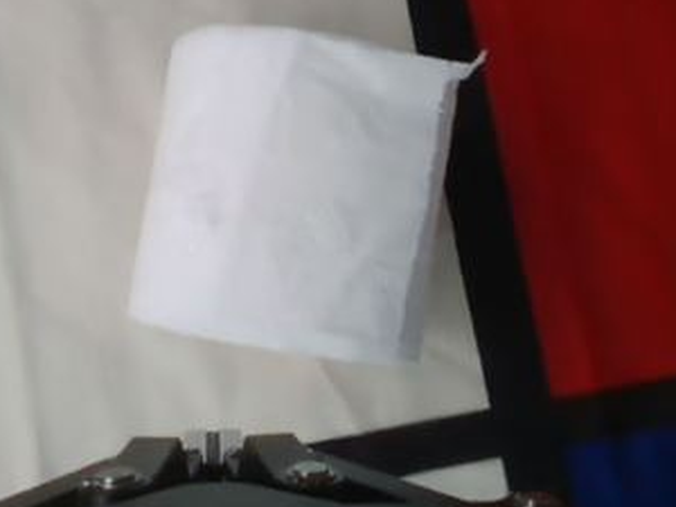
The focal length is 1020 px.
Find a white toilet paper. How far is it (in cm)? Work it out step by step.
Pixel: (294, 206)
Endpoints: (269, 346), (328, 37)
Size in the image = sqrt((328 - 269)^2 + (346 - 37)^2) = 315 px
Actual size: about 10.5 cm
Distance = focal length * actual size / size in the image = 1020 * 10.5 / 315 = 34.0 cm
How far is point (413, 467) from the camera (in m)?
0.433
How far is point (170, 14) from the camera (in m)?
0.449
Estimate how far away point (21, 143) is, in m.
0.440
